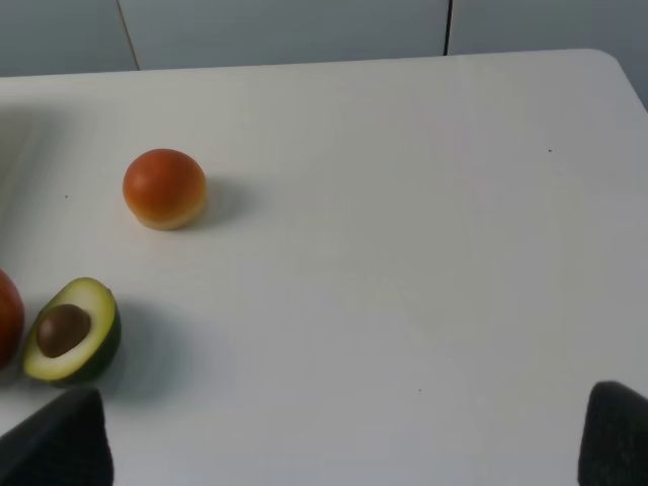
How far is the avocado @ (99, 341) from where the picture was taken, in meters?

0.385m

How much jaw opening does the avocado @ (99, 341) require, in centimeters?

5.6cm

